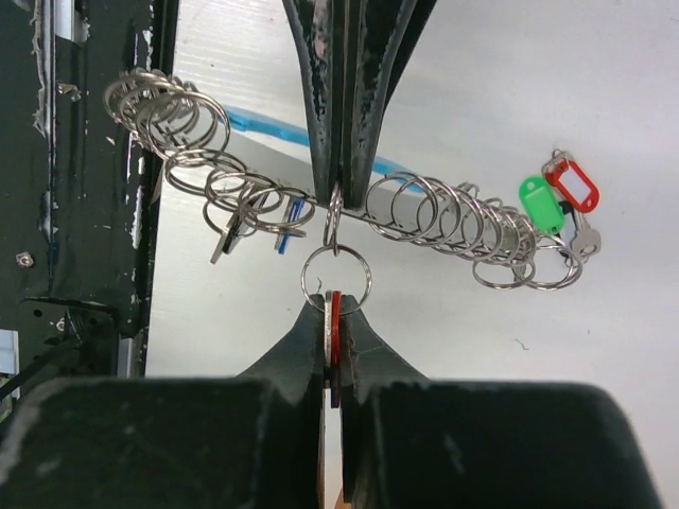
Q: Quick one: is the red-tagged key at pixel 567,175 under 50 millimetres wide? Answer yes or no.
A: Yes.
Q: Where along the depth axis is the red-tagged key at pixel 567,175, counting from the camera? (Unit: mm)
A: 302 millimetres.
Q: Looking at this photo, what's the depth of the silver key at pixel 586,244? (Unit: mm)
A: 322 millimetres.
